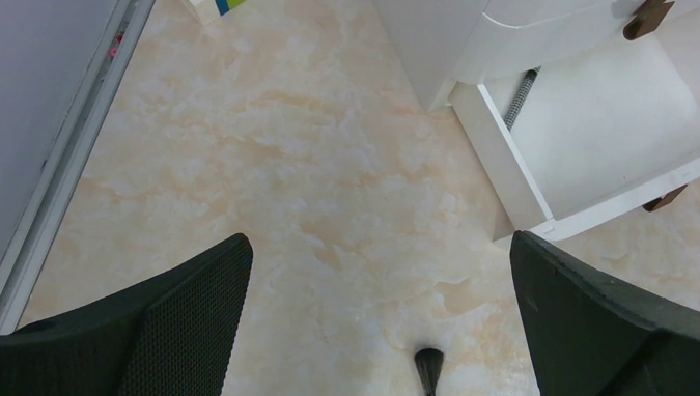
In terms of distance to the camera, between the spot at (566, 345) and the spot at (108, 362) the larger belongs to the spot at (566, 345).
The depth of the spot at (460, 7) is 27.3 centimetres.
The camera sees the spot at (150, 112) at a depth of 39.2 centimetres.
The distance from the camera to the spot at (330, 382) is 35.2 centimetres.
